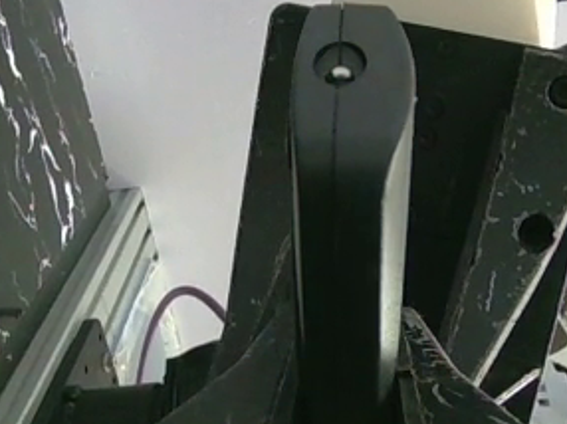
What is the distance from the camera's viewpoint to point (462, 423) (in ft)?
0.286

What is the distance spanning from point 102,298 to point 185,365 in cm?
16.2

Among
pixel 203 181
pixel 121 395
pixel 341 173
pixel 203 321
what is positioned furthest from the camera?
pixel 203 321

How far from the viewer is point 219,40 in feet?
2.292

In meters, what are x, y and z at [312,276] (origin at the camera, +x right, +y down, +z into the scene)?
(0.003, 0.008, 0.091)

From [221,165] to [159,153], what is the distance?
0.059 metres

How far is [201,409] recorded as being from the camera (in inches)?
3.69

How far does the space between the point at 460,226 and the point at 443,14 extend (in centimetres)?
5.8

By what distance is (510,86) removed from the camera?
174 mm

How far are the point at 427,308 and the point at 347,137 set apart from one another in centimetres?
8.8

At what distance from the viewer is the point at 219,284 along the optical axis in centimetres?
81.3

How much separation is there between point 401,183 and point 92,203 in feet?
1.898

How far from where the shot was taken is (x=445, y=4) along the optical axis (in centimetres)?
19.2

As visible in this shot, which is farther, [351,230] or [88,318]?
[88,318]

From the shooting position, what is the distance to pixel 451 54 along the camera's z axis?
0.181 m

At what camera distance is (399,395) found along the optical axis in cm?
9.9

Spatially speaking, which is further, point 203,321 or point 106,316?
point 203,321

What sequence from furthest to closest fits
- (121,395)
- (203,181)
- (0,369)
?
(203,181)
(121,395)
(0,369)

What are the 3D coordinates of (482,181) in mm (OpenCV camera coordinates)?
(45, -7, 170)

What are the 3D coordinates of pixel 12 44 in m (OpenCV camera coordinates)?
(-0.177, -0.110, 0.527)

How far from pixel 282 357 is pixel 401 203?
34mm

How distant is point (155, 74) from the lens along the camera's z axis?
71.4cm

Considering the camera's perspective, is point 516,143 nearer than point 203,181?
Yes
